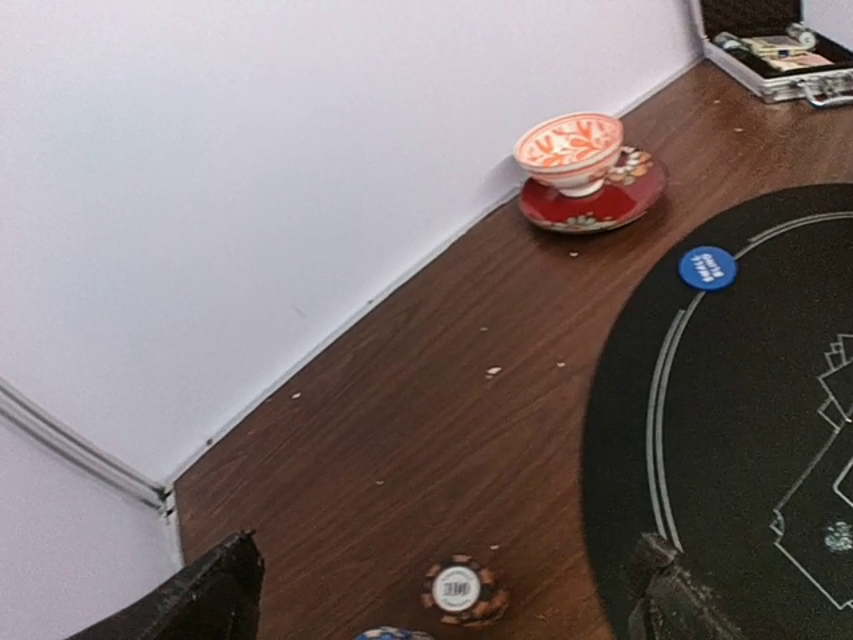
Q: How far ahead along the tool axis is the blue disc at <709, 267> from the TCP? A rough figure will do. Say it as you would aloud.
A: twenty-five centimetres
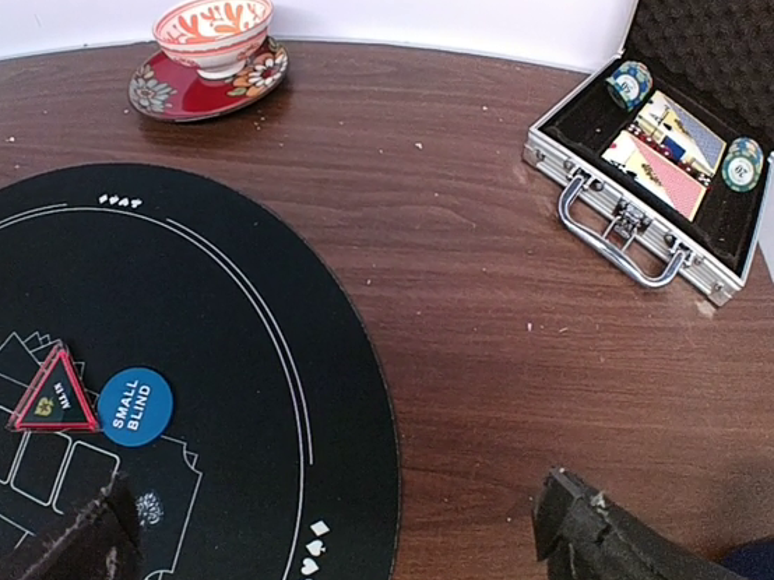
Q: How far ahead along the tool axis is the blue disc from the TCP? A rough figure will do. Say it as you would aloud.
A: thirteen centimetres
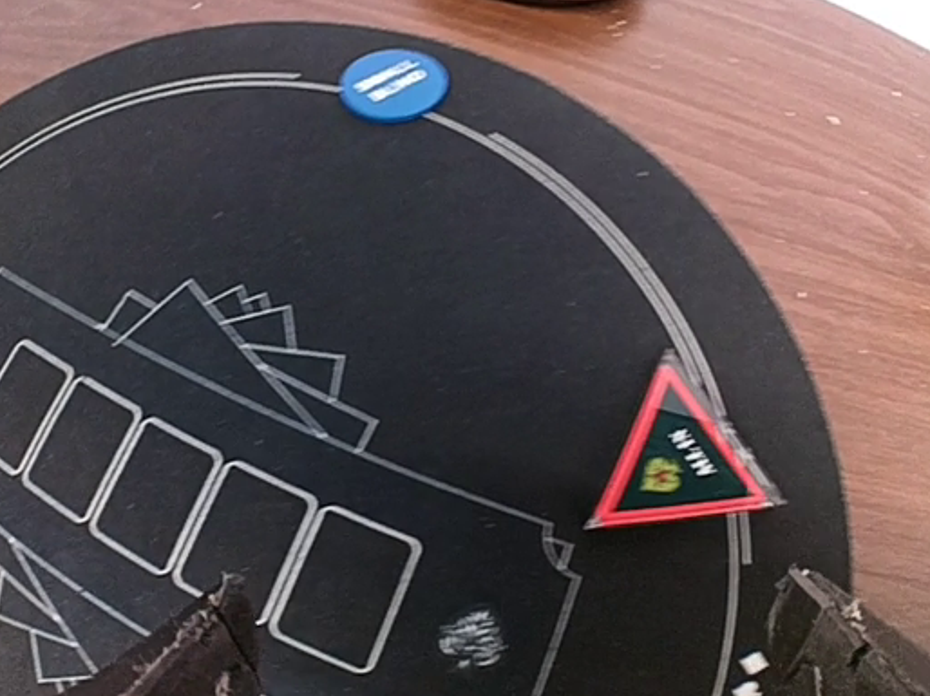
Q: How far ahead along the tool axis is the blue round disc from the TCP? A rough figure will do. Say it as you would aloud.
A: twenty-two centimetres
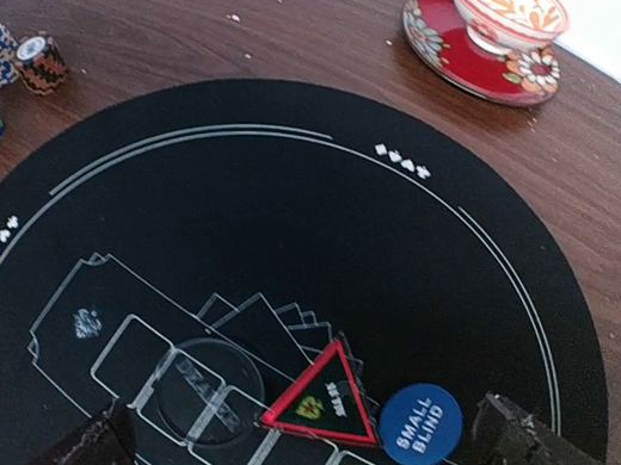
Q: How far ahead along the tool axis is the red-edged triangle marker from the TCP? A rough figure will do. Say it as you would aloud.
A: eight centimetres
